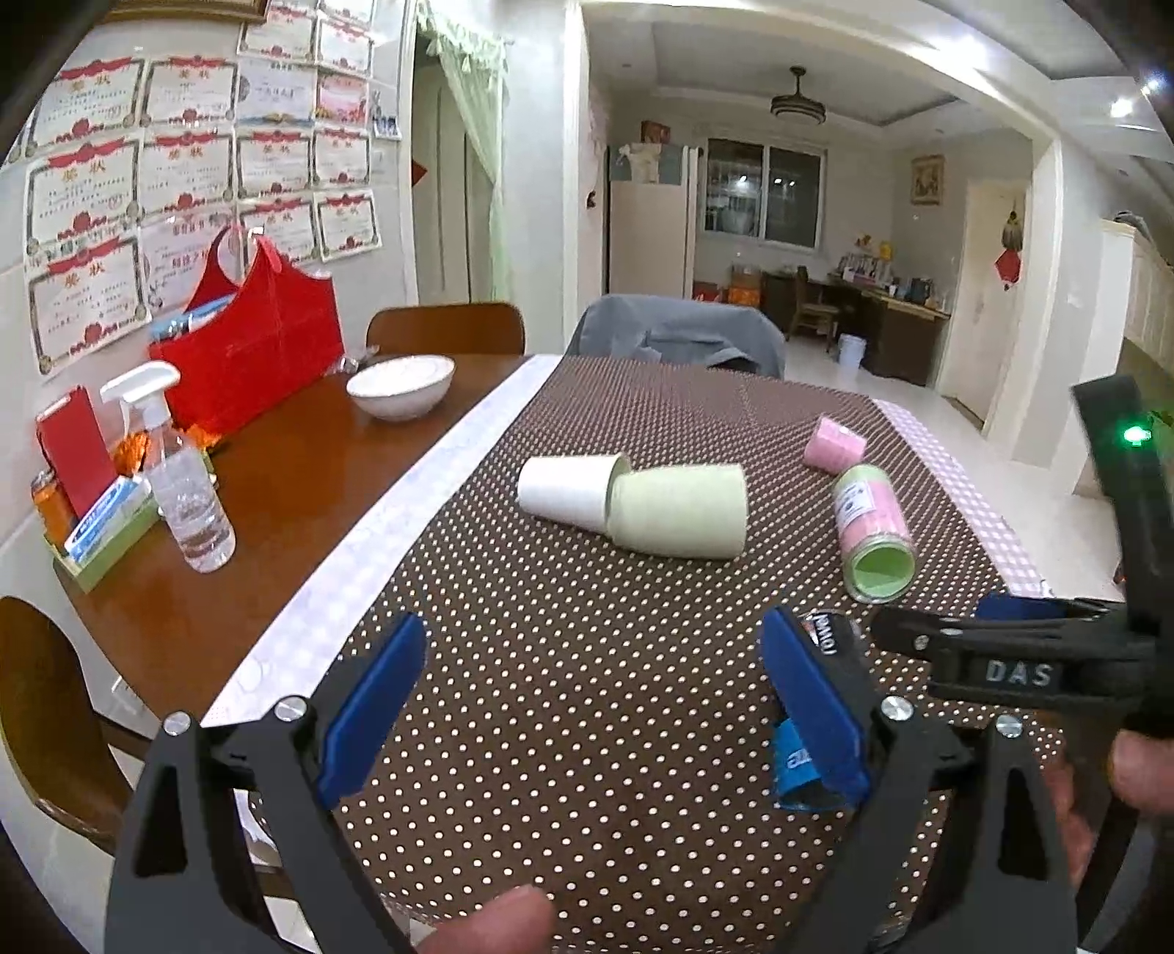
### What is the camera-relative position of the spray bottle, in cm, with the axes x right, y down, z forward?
(-37.7, 4.2, 34.3)

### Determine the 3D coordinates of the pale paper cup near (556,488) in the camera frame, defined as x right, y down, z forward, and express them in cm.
(-2.8, -0.4, 38.3)

